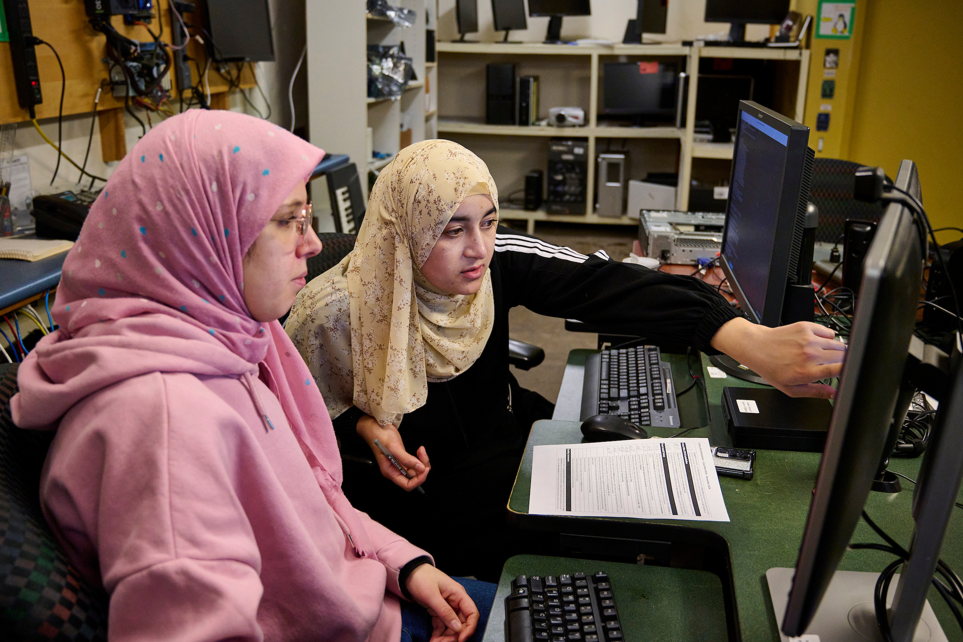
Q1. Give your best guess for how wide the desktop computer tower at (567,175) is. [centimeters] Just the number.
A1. 19

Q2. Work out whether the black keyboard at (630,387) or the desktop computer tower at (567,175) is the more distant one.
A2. desktop computer tower

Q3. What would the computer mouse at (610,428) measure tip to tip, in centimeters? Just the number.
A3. 10

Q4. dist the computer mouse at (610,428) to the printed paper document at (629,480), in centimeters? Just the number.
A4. 13

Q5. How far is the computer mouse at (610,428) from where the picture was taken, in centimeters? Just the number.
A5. 153

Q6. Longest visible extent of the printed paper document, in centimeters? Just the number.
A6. 25

